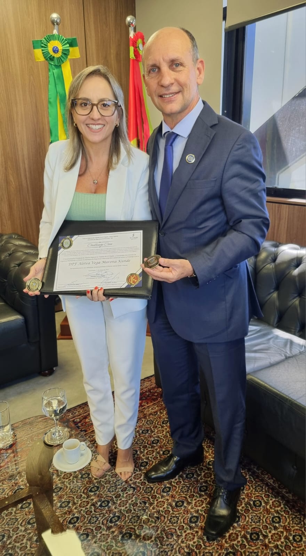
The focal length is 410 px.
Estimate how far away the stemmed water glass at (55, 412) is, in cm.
137.9
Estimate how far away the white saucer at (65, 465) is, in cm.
134.1
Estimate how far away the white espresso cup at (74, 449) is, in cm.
134.0
